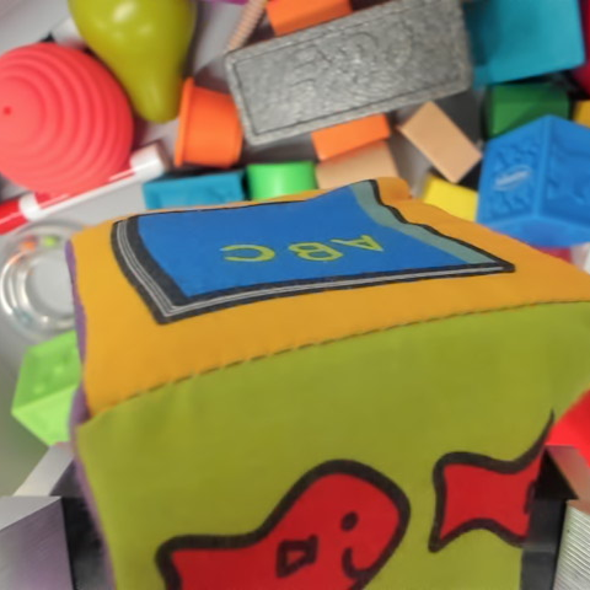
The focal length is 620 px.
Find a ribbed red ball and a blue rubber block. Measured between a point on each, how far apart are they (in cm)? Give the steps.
Ribbed red ball: at (53, 117), depth ~ 31.9 cm
Blue rubber block: at (552, 178), depth ~ 31.5 cm
Difference across the image ~ 25.5 cm
Depth difference = 31.9 - 31.5 = 0.4 cm
Total distance = sqrt(difference across the image**2 + depth difference**2) = sqrt(25.5**2 + 0.4**2) = 25.5 cm
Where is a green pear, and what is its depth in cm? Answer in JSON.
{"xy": [143, 43], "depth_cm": 33.3}
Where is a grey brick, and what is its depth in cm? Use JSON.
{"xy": [352, 68], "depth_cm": 32.5}
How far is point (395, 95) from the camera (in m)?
0.328
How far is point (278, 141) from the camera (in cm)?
39.3
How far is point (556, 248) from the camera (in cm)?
37.3
